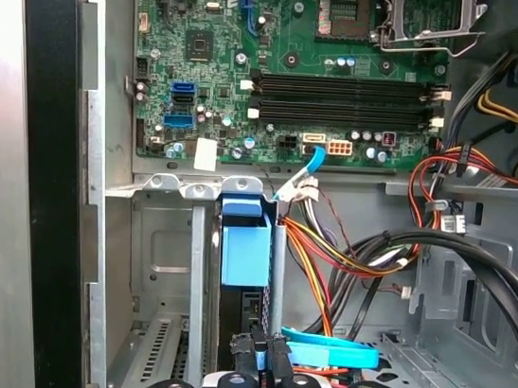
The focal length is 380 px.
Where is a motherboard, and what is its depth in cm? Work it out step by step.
Position in the image: (272, 73)
Opposite edges: (135, 67), (445, 80)
Apparent span = sqrt((445 - 135)^2 + (80 - 67)^2) = 310 px
Real span: about 24.2 cm
Distance = focal length * real span / apparent span = 380 * 24.2 / 310 = 29.7 cm
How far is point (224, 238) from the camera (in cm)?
16.2
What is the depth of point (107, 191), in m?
0.17
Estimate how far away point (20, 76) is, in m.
0.30
